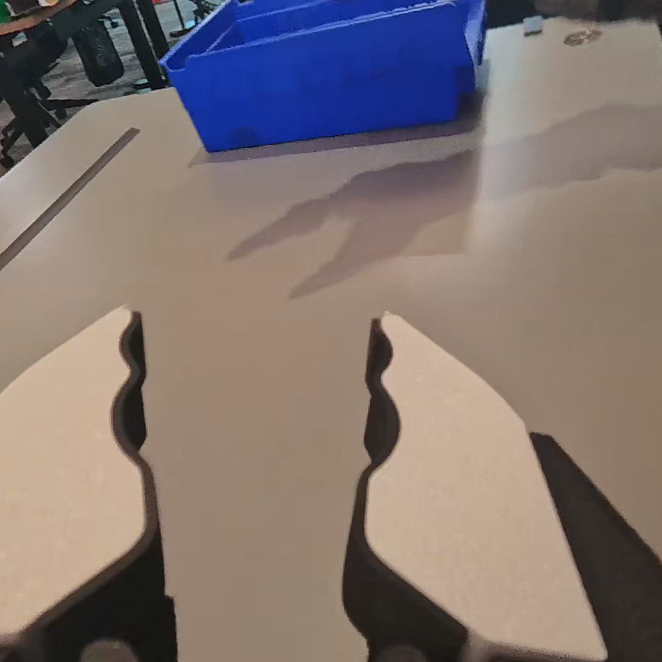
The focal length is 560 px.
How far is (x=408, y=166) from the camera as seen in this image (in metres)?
0.505

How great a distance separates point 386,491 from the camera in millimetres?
80

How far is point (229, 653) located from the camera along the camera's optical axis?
0.225m

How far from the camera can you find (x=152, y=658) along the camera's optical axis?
22.7 cm

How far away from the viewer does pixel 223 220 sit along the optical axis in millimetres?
502

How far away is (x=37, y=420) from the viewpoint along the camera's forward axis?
0.277 feet

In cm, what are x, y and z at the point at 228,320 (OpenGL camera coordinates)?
(-7.7, 0.6, -39.3)

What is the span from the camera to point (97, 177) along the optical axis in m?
0.641

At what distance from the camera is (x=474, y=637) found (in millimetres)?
63

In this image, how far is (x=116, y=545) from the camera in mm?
66
